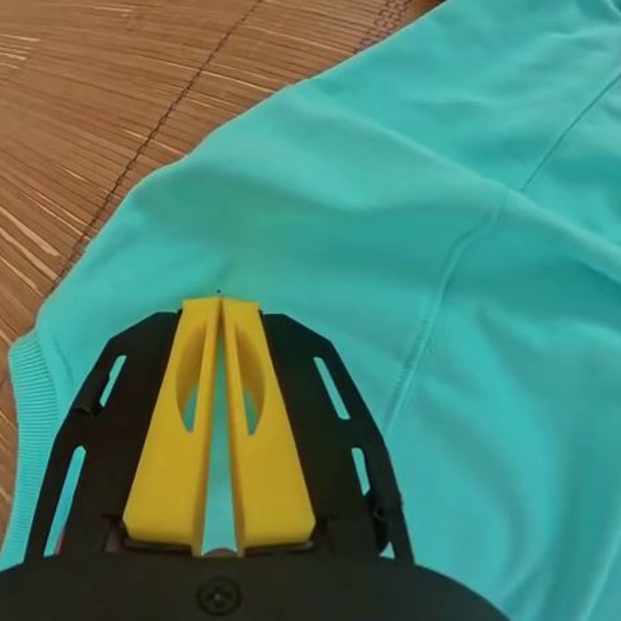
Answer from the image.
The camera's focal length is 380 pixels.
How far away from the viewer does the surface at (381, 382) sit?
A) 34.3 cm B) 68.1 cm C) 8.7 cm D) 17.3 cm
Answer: D) 17.3 cm
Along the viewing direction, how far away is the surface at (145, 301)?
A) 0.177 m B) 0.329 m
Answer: A) 0.177 m
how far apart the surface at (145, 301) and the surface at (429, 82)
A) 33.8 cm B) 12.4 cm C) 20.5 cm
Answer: C) 20.5 cm
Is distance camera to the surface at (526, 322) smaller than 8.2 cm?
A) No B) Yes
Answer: A) No
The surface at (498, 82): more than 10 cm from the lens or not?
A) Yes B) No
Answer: A) Yes
